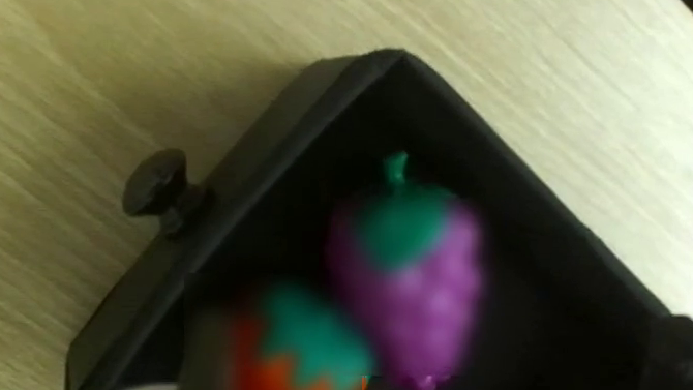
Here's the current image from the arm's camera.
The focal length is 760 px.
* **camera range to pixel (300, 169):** 25.2 centimeters.
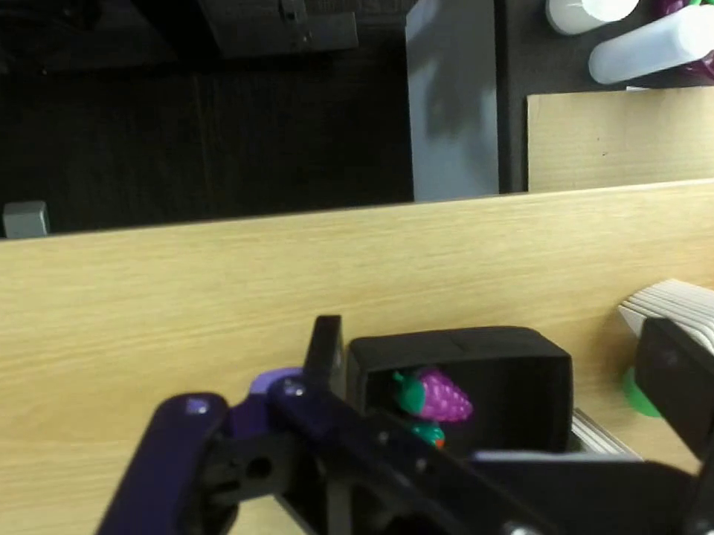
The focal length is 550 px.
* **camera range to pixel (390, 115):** 116.8 centimeters.
